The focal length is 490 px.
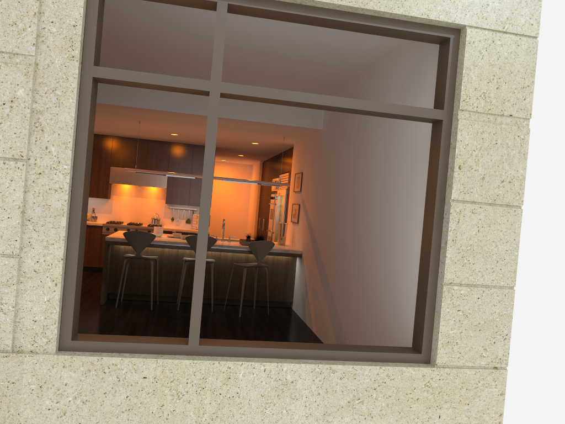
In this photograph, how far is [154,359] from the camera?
112 inches

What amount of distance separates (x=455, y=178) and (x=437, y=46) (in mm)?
1036

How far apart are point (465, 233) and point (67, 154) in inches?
97.4

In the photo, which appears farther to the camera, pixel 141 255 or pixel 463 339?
pixel 141 255

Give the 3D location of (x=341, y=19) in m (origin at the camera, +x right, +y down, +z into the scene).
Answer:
(0.37, -1.20, 3.06)

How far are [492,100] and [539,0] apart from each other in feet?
2.44

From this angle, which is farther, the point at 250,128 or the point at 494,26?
the point at 250,128

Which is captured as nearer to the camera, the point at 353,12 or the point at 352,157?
the point at 353,12

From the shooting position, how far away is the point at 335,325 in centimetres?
528

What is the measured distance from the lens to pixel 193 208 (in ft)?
32.7

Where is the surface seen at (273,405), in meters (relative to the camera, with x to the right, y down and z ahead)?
(-0.05, 1.17, 2.97)

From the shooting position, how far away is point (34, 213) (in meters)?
2.76

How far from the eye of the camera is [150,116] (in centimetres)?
668

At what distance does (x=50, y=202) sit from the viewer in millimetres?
2768

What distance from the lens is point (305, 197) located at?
23.4 feet

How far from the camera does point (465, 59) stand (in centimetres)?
312

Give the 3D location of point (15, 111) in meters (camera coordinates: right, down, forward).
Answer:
(-1.48, -0.55, 2.71)

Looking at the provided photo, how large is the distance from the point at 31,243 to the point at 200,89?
51.5 inches

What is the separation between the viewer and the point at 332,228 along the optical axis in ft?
18.6

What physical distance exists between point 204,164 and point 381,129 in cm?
206

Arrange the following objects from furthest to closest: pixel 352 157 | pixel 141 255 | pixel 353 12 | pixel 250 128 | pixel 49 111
1. pixel 250 128
2. pixel 141 255
3. pixel 352 157
4. pixel 353 12
5. pixel 49 111

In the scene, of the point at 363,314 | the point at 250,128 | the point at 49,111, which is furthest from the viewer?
the point at 250,128

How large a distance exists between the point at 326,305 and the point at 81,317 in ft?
9.57
